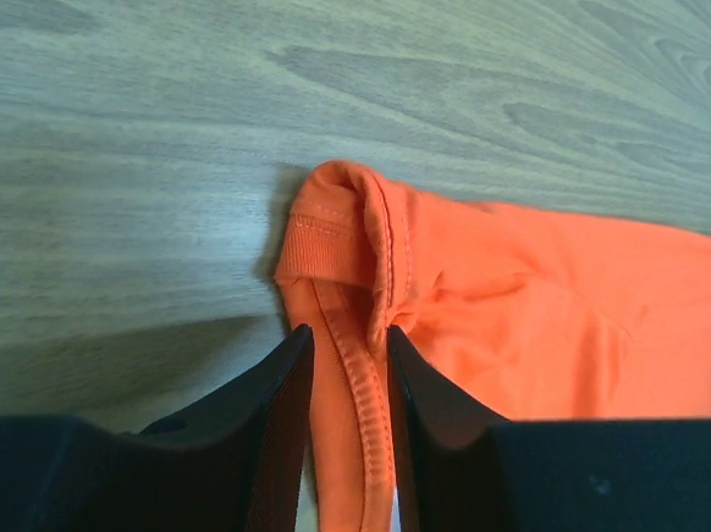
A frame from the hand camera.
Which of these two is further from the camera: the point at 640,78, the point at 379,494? the point at 640,78
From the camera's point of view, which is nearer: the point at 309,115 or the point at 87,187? the point at 87,187
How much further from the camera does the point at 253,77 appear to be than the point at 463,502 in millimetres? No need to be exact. about 109 millimeters
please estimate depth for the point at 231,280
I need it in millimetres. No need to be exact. about 154 millimeters
